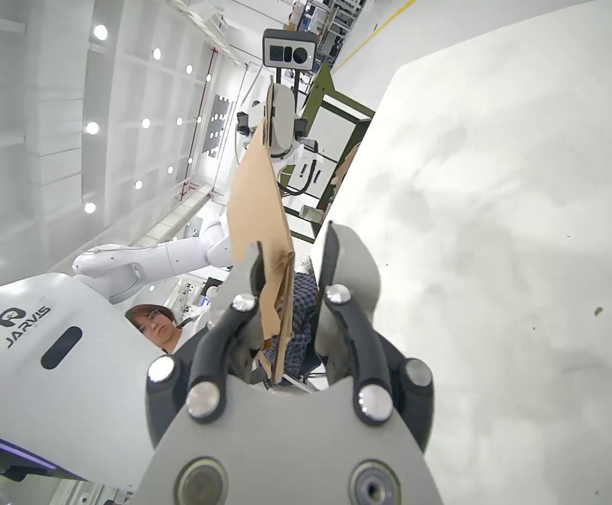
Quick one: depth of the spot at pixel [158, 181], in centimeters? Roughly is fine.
605 cm
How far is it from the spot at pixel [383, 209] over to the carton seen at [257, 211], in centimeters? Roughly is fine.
34 cm
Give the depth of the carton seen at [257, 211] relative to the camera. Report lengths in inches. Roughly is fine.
7 in
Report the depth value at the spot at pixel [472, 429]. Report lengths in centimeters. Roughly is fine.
18 cm
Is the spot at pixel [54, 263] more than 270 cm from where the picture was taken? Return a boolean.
true
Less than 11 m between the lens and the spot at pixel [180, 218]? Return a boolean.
true
